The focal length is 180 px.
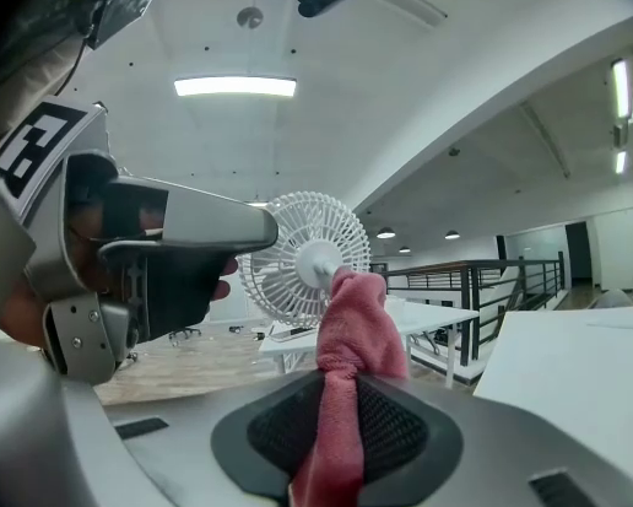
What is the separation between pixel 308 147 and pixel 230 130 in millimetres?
1533

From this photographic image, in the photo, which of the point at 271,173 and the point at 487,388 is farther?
the point at 271,173

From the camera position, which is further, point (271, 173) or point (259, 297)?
point (271, 173)

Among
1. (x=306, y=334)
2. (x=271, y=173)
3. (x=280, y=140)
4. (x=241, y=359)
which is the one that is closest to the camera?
(x=306, y=334)

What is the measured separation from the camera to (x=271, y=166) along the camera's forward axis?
4.17 metres

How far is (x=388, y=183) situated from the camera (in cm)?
222.4

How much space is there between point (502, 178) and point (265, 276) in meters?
5.67

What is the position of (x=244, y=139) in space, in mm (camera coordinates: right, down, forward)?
(-1401, -2186, 3234)

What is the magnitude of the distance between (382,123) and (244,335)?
13.366 ft

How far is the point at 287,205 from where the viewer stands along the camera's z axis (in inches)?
6.66

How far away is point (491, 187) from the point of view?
3.44 metres

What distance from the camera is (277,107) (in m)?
2.58

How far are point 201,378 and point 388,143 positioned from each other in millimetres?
3388

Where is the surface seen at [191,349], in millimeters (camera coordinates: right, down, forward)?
(-1931, 1380, 2338)

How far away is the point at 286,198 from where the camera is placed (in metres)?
0.17

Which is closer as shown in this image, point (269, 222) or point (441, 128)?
point (269, 222)

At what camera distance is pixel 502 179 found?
10.095ft

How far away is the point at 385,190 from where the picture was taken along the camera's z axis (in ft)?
8.01

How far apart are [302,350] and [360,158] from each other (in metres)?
3.10

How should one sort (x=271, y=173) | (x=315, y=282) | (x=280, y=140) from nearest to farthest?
(x=315, y=282)
(x=280, y=140)
(x=271, y=173)

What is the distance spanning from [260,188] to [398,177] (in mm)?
4014

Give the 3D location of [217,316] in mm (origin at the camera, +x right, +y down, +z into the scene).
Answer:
(-2739, 1644, 4635)

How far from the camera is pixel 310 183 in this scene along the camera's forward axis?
4.93m
